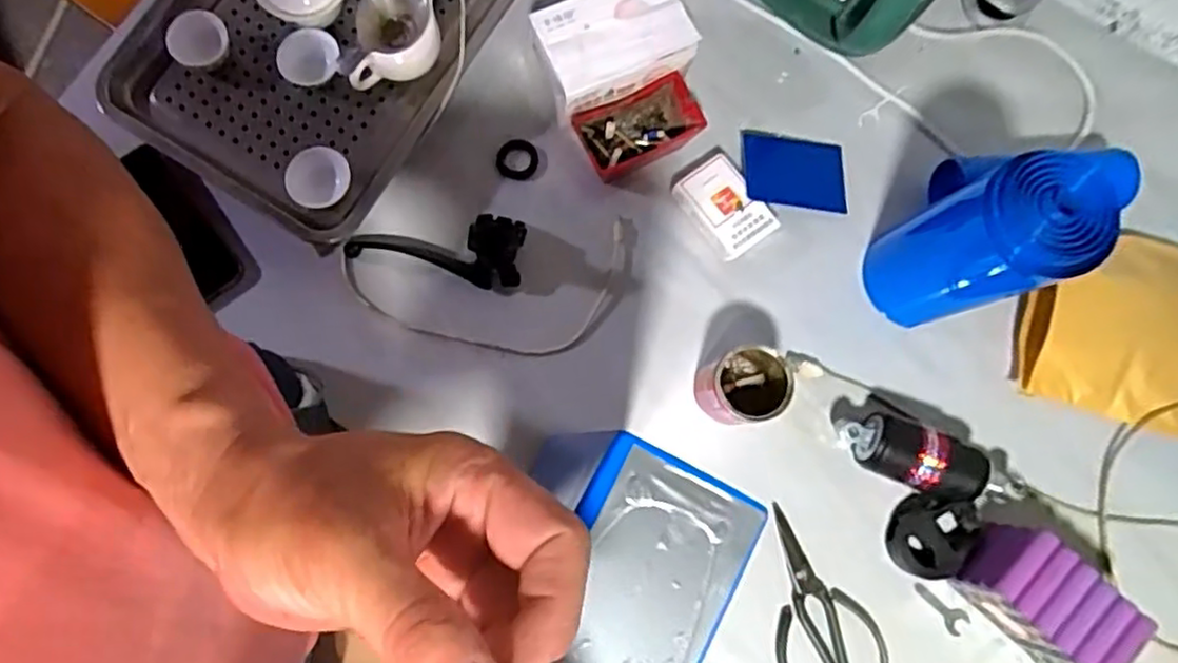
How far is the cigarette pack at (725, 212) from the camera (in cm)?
67.3
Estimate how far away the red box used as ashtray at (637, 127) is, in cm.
68.8
